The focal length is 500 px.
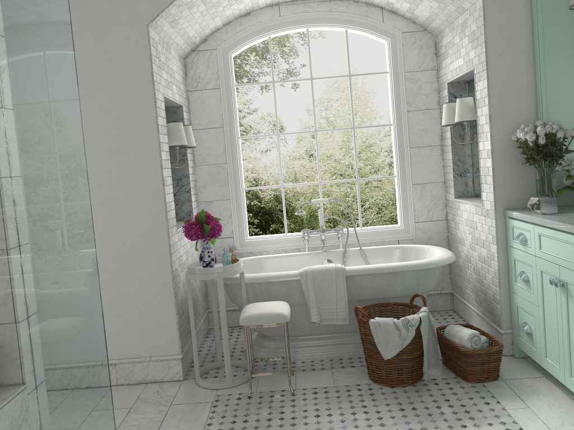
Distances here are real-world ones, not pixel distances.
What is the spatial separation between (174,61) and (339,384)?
307 centimetres

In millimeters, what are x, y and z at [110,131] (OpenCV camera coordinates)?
(-1342, -479, 3779)

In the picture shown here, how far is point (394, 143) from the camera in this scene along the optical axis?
4.96m

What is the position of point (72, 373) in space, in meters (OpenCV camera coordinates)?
(-0.97, 0.82, 2.25)

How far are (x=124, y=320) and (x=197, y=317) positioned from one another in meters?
0.82

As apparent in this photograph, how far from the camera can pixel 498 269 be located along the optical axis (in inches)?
150

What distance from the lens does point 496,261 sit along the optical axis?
3.82 metres

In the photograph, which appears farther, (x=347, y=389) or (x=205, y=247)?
(x=205, y=247)

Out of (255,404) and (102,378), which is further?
(255,404)

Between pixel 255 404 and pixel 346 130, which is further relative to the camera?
pixel 346 130

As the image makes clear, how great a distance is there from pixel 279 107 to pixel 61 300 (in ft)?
26.8

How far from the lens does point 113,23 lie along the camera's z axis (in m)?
3.73

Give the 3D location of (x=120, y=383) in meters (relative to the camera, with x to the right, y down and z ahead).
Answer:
(-1.31, 1.49, 3.90)

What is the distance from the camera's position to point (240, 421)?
3200 millimetres

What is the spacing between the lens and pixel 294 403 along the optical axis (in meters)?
3.37

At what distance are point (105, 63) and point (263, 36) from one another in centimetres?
172

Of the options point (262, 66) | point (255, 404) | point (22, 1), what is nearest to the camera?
point (22, 1)

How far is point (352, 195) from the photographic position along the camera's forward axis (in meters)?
10.1

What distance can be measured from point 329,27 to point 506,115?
6.54 feet

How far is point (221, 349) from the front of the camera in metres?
4.49

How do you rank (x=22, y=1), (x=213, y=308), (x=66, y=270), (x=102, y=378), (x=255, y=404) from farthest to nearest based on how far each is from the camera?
(x=213, y=308) → (x=255, y=404) → (x=102, y=378) → (x=66, y=270) → (x=22, y=1)

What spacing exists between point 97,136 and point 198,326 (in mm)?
1936

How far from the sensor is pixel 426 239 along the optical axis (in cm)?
501
